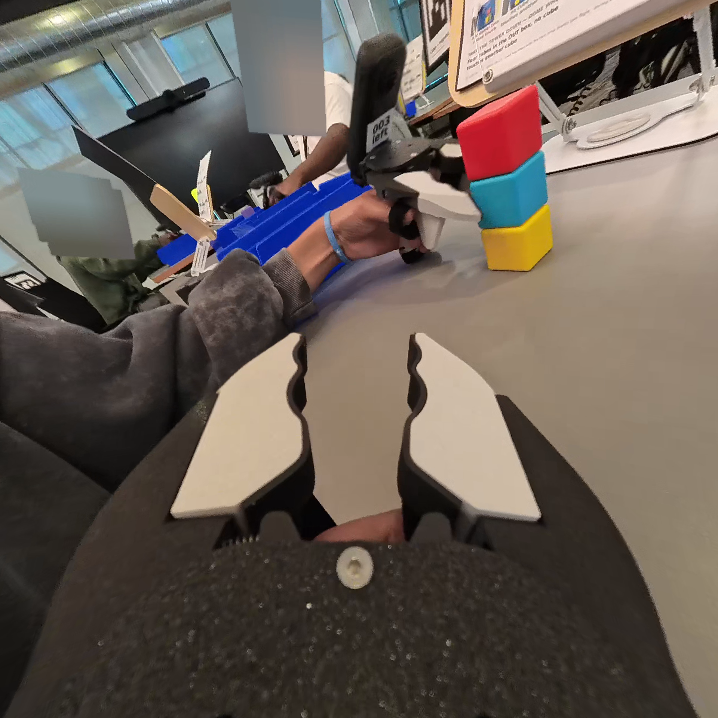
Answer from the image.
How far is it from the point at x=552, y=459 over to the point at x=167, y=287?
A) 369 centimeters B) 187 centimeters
B)

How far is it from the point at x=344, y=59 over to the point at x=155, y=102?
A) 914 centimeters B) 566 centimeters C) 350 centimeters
C)

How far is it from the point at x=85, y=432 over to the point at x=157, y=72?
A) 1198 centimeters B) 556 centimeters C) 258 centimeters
B)

